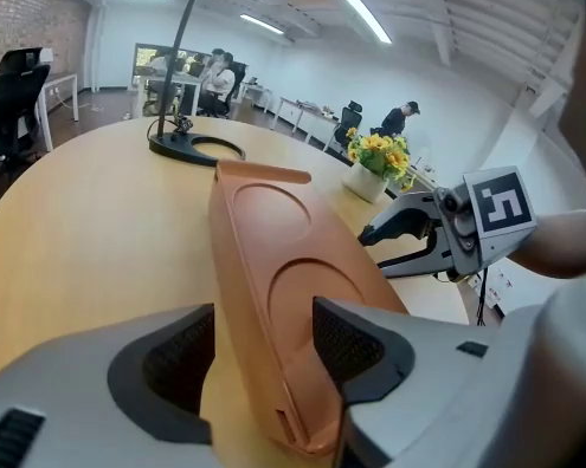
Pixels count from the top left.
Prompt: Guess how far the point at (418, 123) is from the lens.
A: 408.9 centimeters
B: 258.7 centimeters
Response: B: 258.7 centimeters

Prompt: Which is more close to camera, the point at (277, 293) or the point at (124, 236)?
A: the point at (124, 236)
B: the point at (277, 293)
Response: B: the point at (277, 293)

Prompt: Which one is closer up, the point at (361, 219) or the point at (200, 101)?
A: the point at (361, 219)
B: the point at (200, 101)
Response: A: the point at (361, 219)

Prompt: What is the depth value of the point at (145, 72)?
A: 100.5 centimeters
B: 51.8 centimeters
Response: A: 100.5 centimeters

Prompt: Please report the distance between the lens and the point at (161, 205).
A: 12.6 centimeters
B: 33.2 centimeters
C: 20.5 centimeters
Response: C: 20.5 centimeters

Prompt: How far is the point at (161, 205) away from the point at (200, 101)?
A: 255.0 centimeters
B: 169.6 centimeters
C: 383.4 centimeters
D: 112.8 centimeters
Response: A: 255.0 centimeters

